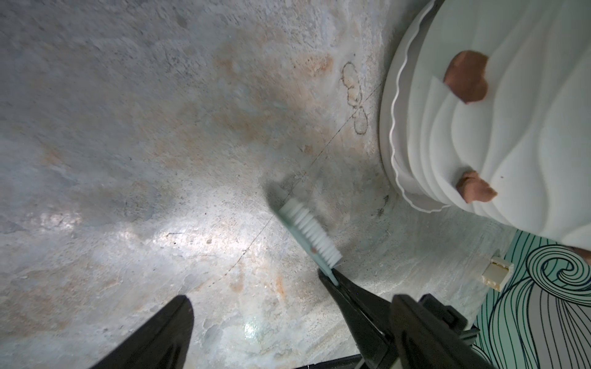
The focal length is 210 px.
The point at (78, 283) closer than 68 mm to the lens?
Nope
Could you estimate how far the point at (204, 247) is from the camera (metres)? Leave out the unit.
0.151
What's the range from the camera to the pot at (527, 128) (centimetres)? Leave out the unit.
11.2
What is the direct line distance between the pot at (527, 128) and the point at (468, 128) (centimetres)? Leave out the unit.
2.7
